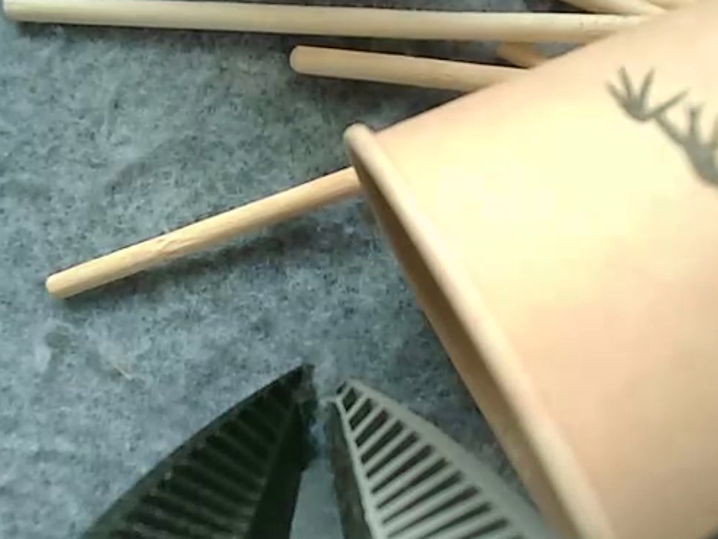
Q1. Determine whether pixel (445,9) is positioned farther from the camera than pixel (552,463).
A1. yes

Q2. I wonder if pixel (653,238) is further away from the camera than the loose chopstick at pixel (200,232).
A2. no

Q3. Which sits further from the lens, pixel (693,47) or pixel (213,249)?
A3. pixel (213,249)

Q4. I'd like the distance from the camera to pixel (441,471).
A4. 0.094 m

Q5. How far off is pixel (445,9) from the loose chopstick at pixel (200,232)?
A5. 0.071 m

